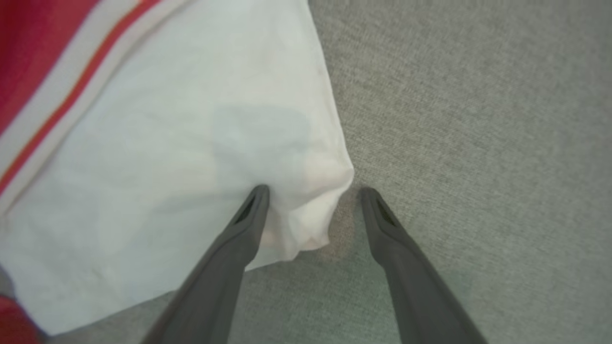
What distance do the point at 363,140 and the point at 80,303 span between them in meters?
0.134

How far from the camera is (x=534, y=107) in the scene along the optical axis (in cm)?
9.9

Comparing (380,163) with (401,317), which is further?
(380,163)

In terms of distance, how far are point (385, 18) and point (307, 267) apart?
102 mm

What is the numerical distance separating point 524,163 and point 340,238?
0.089 meters

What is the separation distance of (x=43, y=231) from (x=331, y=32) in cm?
14.0

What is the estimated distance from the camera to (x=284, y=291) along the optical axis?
0.320 feet

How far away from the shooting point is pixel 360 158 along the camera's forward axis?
92mm

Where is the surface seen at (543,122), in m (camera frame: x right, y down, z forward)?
(0.107, -0.022, 0.100)

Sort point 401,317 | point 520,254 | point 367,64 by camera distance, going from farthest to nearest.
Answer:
point 520,254, point 367,64, point 401,317

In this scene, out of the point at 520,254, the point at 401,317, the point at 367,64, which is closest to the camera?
the point at 401,317

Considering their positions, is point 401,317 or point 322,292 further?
point 322,292

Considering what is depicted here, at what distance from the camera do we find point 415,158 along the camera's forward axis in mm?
95

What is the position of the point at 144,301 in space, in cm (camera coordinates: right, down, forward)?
(-6.9, 5.6, 9.9)

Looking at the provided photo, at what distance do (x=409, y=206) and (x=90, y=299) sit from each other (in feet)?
0.458

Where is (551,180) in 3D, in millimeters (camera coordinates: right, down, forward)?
(116, 5, 105)

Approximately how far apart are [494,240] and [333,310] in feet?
0.264

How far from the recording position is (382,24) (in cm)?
8.6

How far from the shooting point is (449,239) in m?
0.102

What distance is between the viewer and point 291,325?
10.1cm

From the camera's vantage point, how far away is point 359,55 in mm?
86

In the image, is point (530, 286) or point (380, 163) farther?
point (530, 286)

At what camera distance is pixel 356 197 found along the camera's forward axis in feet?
0.311
